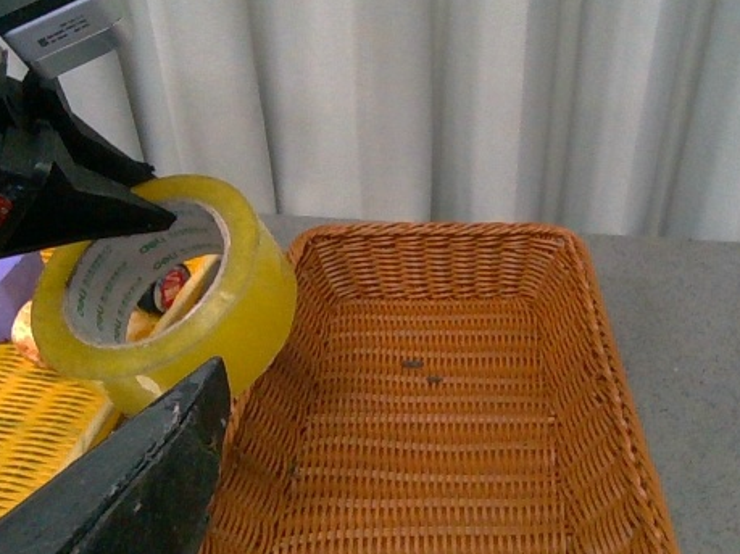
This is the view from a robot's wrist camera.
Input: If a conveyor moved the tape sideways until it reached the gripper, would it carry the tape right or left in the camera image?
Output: right
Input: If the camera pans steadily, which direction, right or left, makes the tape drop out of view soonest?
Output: right
